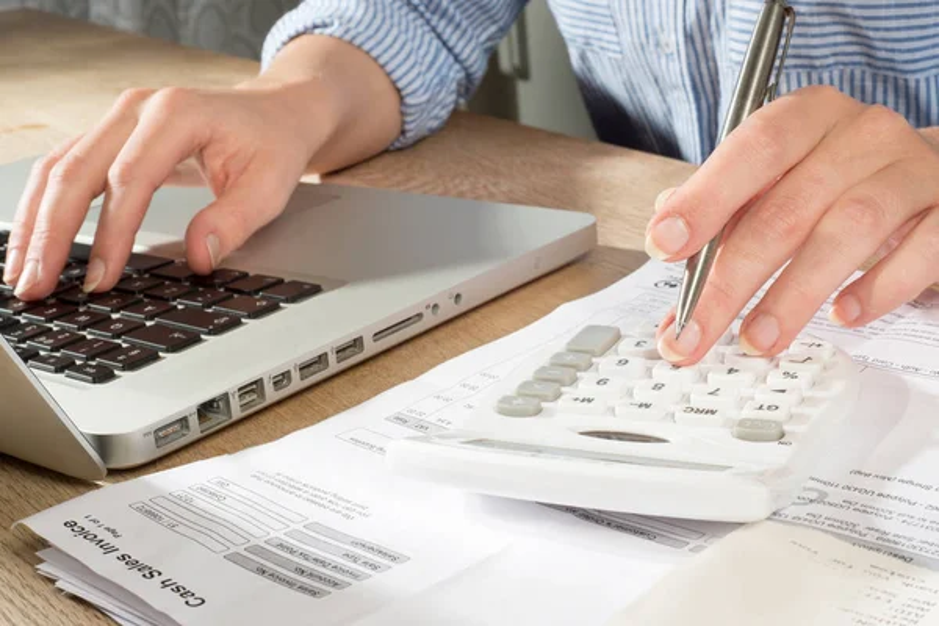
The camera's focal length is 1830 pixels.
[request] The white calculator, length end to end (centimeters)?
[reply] Approximately 13.3 centimetres.
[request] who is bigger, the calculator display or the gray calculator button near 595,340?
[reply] The calculator display.
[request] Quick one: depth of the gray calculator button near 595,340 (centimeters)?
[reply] Approximately 58.8 centimetres.
